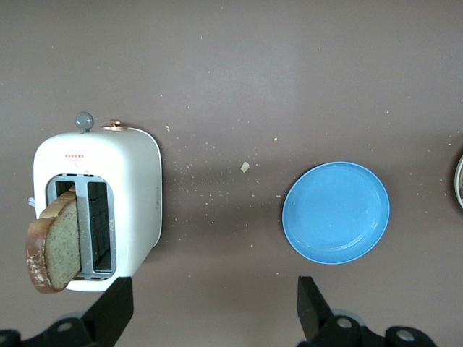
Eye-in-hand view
- Compare the slice and the blue plate at (336,206): which one is closer to the gripper's fingertips?
- the slice
- how far and which way, in camera directions (left/right, up/down, forward/back), is the toaster at (111,163) from the blue plate at (336,206)?
- left: 350 millimeters / up: 74 millimeters / back: 174 millimeters
